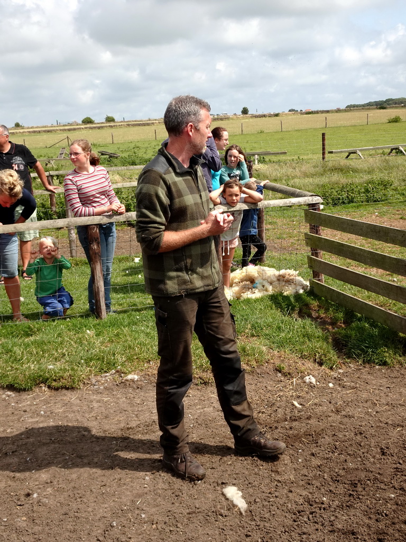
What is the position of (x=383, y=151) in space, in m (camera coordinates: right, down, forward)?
(9.72, -6.44, 28.02)

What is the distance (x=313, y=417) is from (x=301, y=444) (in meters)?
0.46

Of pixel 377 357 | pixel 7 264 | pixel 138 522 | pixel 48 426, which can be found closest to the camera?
pixel 138 522

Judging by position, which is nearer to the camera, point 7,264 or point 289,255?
point 7,264

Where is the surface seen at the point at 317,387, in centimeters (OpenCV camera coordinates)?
(107, 109, 484)

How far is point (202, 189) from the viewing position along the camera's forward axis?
3.38 meters

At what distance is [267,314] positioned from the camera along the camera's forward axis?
6.18 meters

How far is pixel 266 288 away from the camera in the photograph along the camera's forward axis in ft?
22.9

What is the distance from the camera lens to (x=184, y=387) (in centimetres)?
347

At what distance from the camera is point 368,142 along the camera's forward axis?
3428 centimetres

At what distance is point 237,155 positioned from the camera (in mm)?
7184

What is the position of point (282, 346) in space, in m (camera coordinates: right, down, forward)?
(0.84, 0.80, 5.49)

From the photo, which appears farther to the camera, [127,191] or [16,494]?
[127,191]

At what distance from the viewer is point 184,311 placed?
3311mm

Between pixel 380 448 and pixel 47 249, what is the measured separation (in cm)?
443

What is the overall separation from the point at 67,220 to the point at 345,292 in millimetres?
3581

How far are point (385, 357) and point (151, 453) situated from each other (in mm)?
2603

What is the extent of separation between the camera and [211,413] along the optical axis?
4.44 meters

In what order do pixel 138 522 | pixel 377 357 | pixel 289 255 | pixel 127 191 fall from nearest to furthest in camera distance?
pixel 138 522
pixel 377 357
pixel 289 255
pixel 127 191

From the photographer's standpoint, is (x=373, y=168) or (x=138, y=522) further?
(x=373, y=168)

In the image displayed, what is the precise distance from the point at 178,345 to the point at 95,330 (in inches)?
113

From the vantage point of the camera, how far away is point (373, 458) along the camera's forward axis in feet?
12.1

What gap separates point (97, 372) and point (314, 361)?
2.21m
